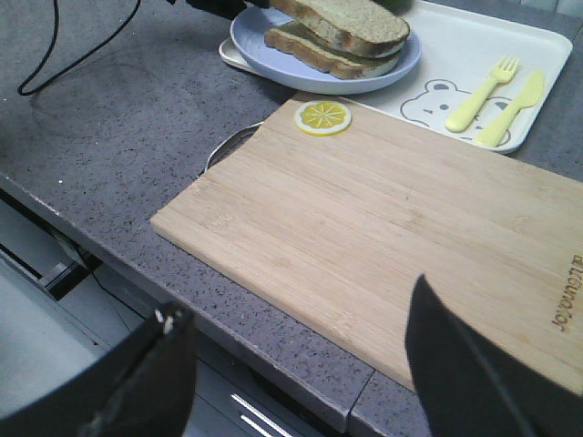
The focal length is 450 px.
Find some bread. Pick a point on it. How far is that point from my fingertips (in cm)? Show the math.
Where the fingertips would meet: at (300, 330), depth ~ 11.7 cm
Bread: at (292, 38), depth ~ 53.2 cm
Ahead = object depth - fingertip depth = 53.2 - 11.7 = 41.5 cm
Right of the fingertips ~ 0.2 cm
Down from the fingertips ~ -23.2 cm
Straight-line distance = sqrt(ahead**2 + right**2 + down**2) = sqrt(41.5**2 + 0.2**2 + (-23.2)**2) = 47.5 cm
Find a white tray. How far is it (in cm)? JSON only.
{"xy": [465, 43], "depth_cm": 58.3}
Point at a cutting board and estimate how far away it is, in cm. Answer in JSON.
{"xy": [329, 225], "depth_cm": 36.8}
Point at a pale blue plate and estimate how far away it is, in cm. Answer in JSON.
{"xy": [288, 75], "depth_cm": 46.8}
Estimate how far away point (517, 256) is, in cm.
34.1
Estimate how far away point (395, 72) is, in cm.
48.5
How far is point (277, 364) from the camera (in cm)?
30.8
